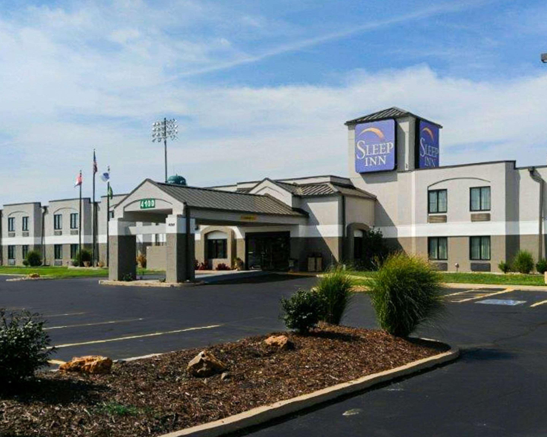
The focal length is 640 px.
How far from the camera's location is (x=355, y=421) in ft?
23.6

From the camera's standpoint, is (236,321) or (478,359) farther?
(236,321)

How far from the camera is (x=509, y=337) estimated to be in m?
13.7

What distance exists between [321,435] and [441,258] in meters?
33.8

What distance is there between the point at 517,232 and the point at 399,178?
8.24 metres

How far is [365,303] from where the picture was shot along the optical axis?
21.0 metres

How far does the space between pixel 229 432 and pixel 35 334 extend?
237 cm

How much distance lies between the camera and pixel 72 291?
28.5 meters

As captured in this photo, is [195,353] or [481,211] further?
[481,211]

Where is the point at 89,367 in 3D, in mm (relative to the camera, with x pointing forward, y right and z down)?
(8062, -2310, 1875)

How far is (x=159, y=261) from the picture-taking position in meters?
49.2

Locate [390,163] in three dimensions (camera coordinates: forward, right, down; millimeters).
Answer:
(41281, 7533, -3568)

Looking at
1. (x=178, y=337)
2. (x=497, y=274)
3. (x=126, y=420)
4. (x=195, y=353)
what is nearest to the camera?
(x=126, y=420)

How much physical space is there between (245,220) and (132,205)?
20.4 feet

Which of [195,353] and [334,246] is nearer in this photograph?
[195,353]

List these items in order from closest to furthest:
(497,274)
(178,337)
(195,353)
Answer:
1. (195,353)
2. (178,337)
3. (497,274)

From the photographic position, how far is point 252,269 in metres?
43.3

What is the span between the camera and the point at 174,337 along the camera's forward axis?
13.1 m

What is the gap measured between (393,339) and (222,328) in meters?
4.76

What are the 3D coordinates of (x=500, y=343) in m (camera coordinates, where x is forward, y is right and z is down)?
(12.99, 4.61, 2.53)

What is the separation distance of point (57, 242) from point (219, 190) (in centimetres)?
3254

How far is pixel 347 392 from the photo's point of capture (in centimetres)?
834

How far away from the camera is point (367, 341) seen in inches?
436
